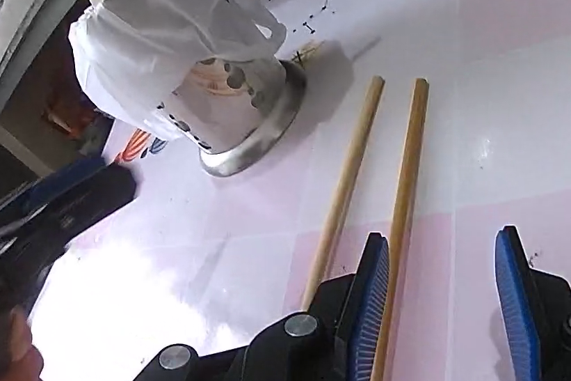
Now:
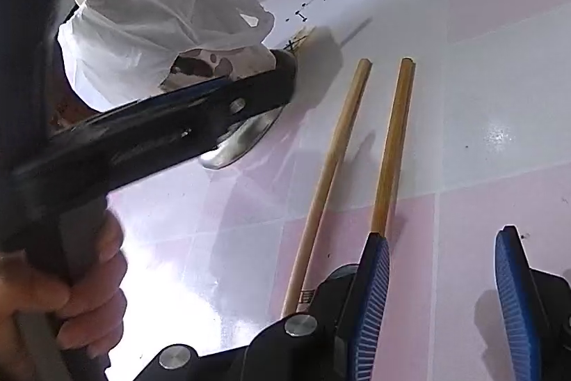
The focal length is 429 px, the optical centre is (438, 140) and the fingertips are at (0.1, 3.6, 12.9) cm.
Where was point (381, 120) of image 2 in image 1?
[395, 138]
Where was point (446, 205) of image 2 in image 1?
[461, 222]
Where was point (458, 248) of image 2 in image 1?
[472, 262]
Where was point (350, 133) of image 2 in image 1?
[364, 149]
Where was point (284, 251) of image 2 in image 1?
[297, 263]
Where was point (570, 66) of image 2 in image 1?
out of view
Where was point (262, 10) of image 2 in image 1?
[275, 21]
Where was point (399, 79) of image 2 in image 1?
[414, 99]
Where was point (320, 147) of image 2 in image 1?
[333, 161]
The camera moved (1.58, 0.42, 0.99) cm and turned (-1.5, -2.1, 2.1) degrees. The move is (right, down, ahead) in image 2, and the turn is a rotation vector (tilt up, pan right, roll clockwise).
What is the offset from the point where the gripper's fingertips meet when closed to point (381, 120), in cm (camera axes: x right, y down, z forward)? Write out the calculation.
In image 1: (395, 138)
Lens distortion: small
With the camera's turn undone = (395, 138) rotated by (1.5, 2.1, -2.1) degrees = (411, 128)
Parallax in x = 411 − 381 = 30 px
Pixels from centre = 411 − 438 = -27 px
Depth = (focal length × move right − pixels from centre × move ahead) ÷ parallax = (429 × 1.58 − (-27) × 0.99) ÷ 30 = (677.82 − (-26.73)) ÷ 30 = 704.55 ÷ 30 = 23.5 cm
Right of the camera = (x − centre x) × depth ÷ focal length = (381 − 438) × 23.5 ÷ 429 = -3.1 cm
Down from the camera = (y − centre y) × depth ÷ focal length = (120 − 140) × 23.5 ÷ 429 = -1.1 cm
From the fingertips = (right, down, depth) − fingertips = (-3.1, -1.1, 23.5) − (0.1, 3.6, 12.9) = (-3.2, -4.7, 10.6) cm
Between the fingers? no
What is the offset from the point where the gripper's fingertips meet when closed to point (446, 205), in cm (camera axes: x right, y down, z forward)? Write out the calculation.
In image 1: (461, 222)
Lens distortion: small
With the camera's turn undone = (461, 222) rotated by (1.5, 2.1, -2.1) degrees = (479, 209)
Parallax in x = 479 − 446 = 33 px
Pixels from centre = 479 − 438 = 41 px
Depth = (focal length × move right − pixels from centre × move ahead) ÷ parallax = (429 × 1.58 − 41 × 0.99) ÷ 33 = (677.82 − 40.59) ÷ 33 = 637.23 ÷ 33 = 19.3 cm
Right of the camera = (x − centre x) × depth ÷ focal length = (446 − 438) × 19.3 ÷ 429 = 0.4 cm
Down from the camera = (y − centre y) × depth ÷ focal length = (205 − 140) × 19.3 ÷ 429 = 2.9 cm
From the fingertips = (right, down, depth) − fingertips = (0.4, 2.9, 19.3) − (0.1, 3.6, 12.9) = (0.3, -0.7, 6.4) cm
Between the fingers? no
